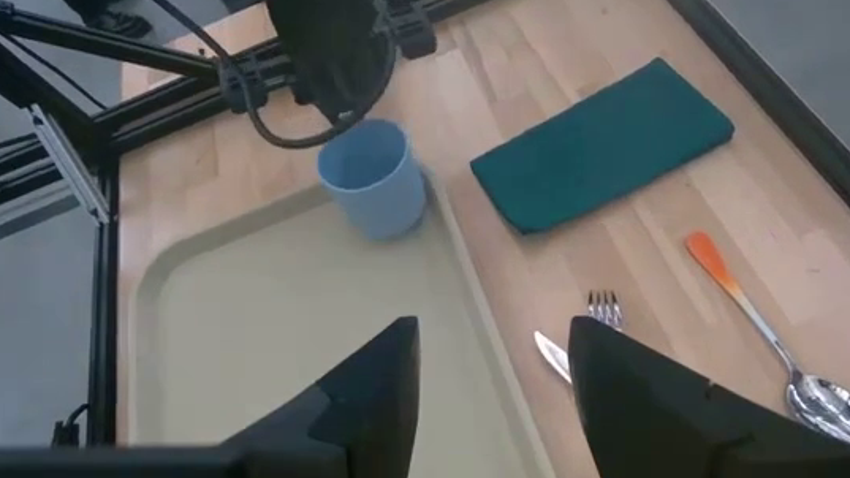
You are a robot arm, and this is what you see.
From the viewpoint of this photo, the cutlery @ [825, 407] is 363 mm away.
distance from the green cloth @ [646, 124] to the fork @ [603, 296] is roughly 188 mm
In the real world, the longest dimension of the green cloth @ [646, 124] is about 230 mm.
